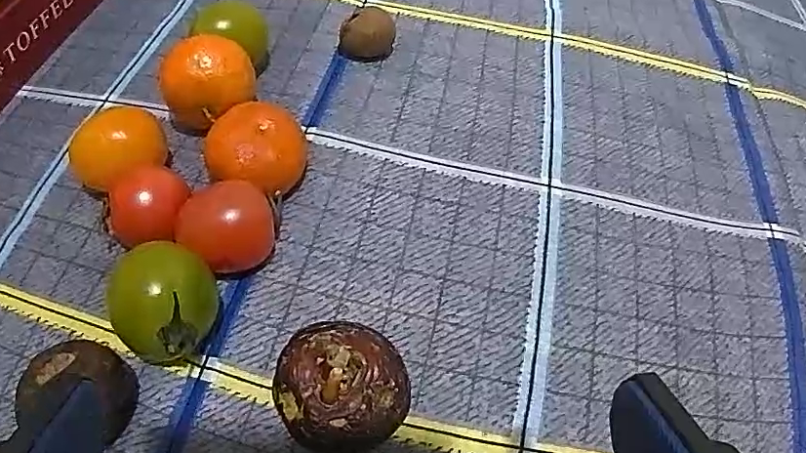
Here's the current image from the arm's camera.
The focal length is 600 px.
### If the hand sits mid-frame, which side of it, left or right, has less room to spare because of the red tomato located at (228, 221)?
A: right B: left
B

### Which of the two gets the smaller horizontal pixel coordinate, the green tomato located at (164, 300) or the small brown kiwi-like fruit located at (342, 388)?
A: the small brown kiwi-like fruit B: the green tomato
B

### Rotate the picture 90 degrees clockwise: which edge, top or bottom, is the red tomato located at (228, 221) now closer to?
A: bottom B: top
B

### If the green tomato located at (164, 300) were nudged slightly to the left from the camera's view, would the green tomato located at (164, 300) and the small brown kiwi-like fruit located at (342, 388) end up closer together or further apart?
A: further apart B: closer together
A

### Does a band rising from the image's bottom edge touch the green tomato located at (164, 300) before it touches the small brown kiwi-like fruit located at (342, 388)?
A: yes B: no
B

